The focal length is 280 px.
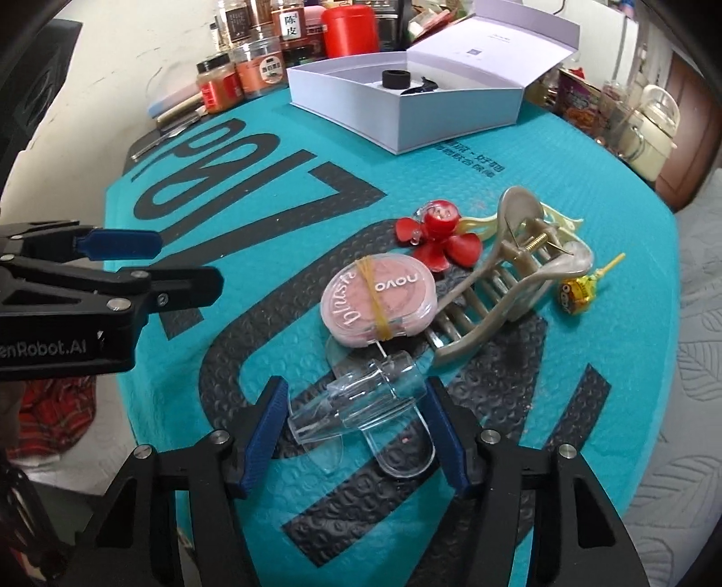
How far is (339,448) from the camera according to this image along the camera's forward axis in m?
0.11

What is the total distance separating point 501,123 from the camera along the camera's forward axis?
25.2cm

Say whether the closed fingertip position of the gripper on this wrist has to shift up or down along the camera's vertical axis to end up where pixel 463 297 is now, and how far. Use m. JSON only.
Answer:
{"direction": "up", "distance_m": 0.042}

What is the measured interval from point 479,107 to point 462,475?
313 millimetres

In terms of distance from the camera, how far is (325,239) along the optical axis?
0.554 feet

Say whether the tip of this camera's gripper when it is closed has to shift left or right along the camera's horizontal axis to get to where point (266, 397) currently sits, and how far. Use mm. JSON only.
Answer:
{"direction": "left", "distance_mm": 34}

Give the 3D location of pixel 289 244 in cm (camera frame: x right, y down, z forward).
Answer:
(-4.1, -4.0, 16.9)

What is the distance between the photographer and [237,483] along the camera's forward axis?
59 millimetres

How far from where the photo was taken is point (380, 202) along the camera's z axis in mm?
184

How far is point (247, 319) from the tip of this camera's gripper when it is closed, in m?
0.07

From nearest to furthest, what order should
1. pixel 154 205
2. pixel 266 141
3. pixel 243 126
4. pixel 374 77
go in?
1. pixel 154 205
2. pixel 266 141
3. pixel 243 126
4. pixel 374 77

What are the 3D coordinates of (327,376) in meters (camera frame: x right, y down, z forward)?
(-0.013, 0.032, 0.127)

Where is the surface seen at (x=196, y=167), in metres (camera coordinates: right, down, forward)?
(-0.172, -0.152, 0.237)

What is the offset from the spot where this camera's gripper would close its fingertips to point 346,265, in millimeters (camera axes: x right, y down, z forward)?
(-6, -61, 29)

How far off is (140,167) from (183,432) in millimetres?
383

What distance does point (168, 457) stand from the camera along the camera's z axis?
6.3 cm

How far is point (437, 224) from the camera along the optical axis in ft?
0.46

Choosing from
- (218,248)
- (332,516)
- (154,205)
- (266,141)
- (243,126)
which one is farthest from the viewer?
(243,126)

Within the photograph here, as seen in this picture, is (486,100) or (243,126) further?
(243,126)

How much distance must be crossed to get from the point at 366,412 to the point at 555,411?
0.328 feet

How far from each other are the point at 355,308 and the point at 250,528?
113 mm

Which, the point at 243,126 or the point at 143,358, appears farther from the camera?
the point at 243,126

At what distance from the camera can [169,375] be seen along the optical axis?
0.411ft

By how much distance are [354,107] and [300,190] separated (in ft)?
0.37

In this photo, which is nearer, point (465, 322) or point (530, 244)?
point (530, 244)

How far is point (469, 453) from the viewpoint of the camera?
0.220 ft

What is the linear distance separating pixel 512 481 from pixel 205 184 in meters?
0.29
